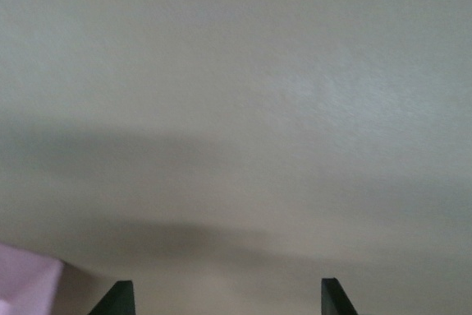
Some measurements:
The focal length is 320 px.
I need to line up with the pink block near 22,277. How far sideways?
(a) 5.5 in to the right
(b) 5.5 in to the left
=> (b)
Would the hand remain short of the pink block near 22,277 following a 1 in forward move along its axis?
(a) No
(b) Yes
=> (b)
